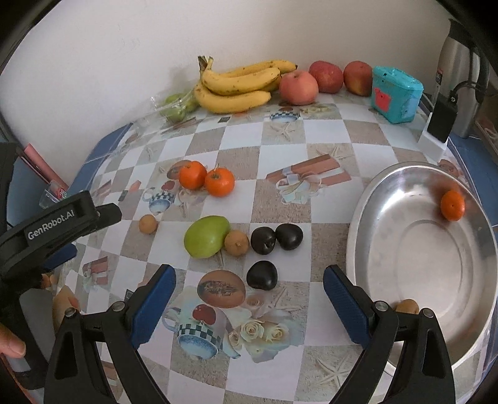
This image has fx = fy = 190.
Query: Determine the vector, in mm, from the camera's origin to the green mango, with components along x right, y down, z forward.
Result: [-39, 23, 181]
